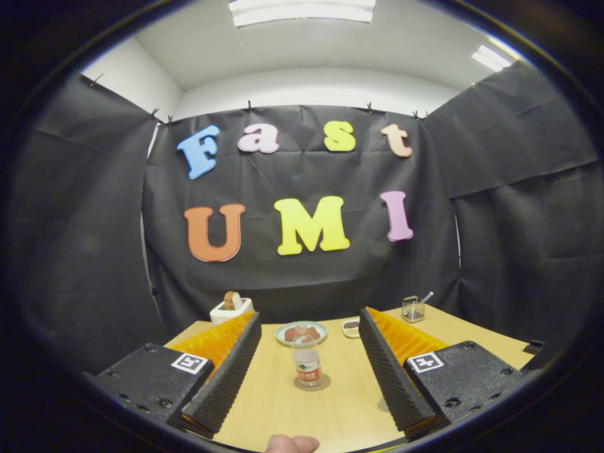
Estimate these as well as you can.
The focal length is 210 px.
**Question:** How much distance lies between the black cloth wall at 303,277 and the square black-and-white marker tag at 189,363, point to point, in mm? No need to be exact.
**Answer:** 883 millimetres

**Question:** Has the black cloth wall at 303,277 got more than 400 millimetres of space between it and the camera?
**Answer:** yes

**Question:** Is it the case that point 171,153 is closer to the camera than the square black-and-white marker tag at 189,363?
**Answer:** no

